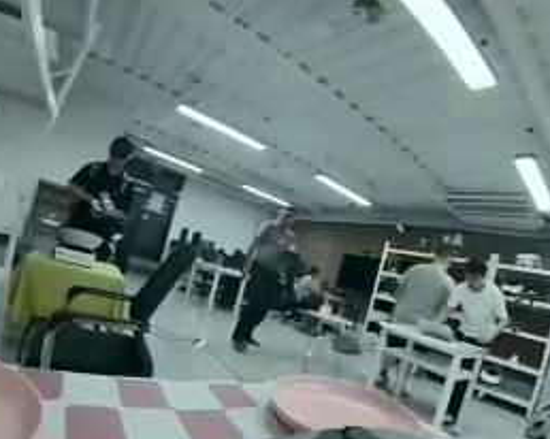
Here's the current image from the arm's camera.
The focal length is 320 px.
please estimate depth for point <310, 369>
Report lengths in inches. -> 127.3
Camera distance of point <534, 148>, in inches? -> 103.5
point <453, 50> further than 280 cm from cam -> no
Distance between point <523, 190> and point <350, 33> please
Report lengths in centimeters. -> 306.8
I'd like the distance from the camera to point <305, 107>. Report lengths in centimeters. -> 376.9
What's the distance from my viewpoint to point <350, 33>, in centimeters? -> 238.9
